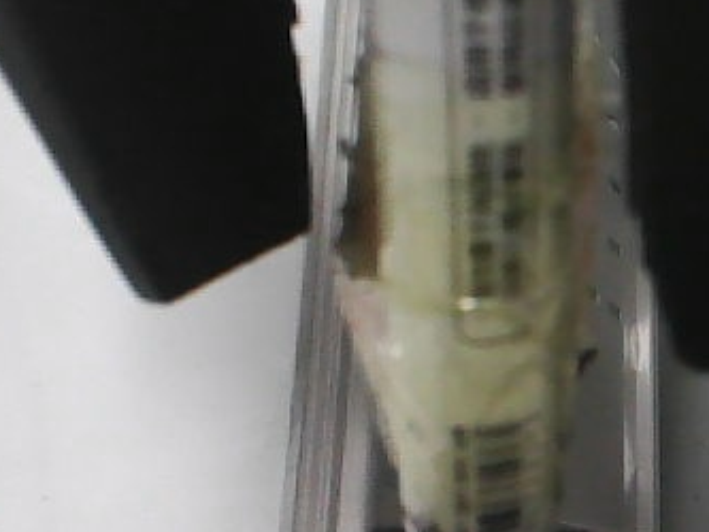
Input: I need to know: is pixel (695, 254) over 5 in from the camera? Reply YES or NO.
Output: NO.
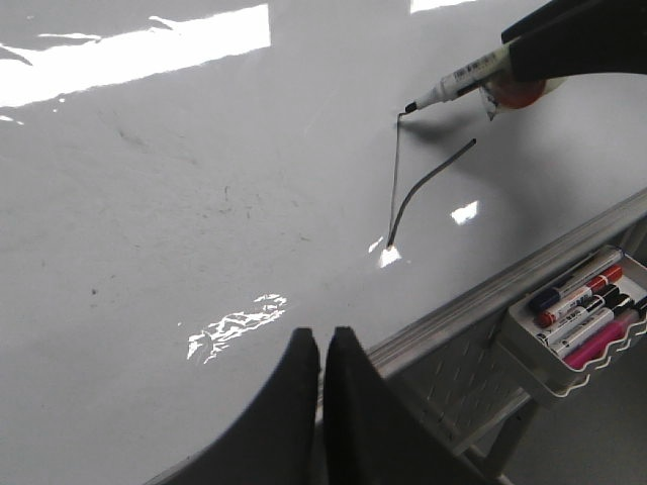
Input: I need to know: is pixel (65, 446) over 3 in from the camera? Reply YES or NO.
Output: YES.
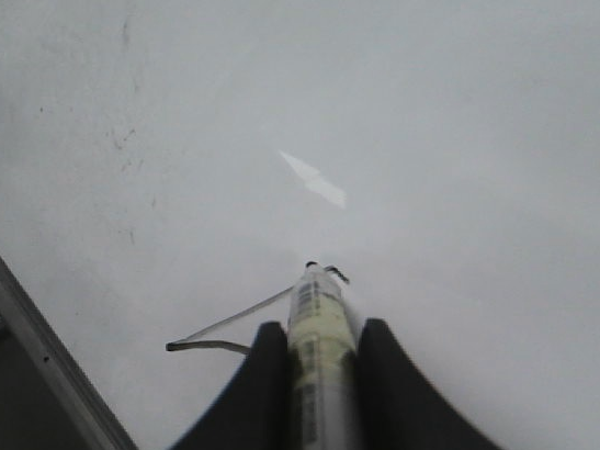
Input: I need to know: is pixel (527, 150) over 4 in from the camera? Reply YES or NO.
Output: YES.
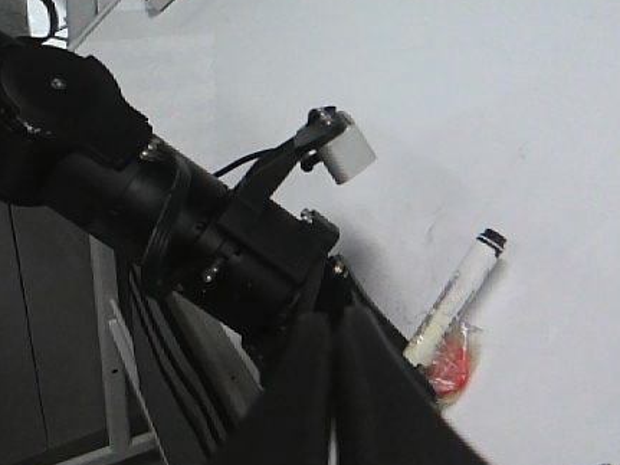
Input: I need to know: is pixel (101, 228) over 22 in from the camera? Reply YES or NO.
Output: NO.
